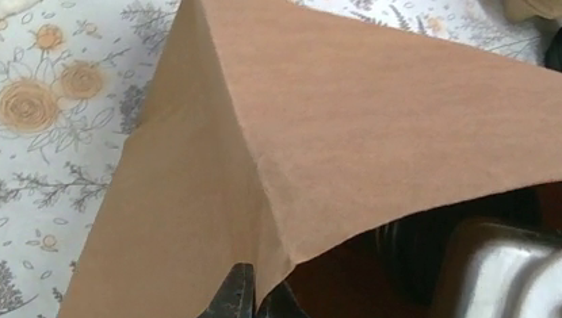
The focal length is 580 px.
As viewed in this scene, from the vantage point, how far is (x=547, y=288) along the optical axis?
110 mm

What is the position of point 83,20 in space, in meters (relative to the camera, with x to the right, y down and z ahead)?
(-0.143, -0.099, 0.422)

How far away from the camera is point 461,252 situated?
122mm

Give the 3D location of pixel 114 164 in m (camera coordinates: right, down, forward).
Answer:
(-0.113, 0.004, 0.392)

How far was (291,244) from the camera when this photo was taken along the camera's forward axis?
0.365 feet

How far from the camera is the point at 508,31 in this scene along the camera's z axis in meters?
0.58

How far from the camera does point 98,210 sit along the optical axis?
37.2cm

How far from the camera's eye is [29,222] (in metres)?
0.36

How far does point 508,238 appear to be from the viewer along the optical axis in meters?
0.12

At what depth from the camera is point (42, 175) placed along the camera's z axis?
1.215 ft

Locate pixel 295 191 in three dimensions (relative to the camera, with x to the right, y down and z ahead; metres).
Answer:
(0.003, 0.007, 0.126)

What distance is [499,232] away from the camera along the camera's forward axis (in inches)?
4.73
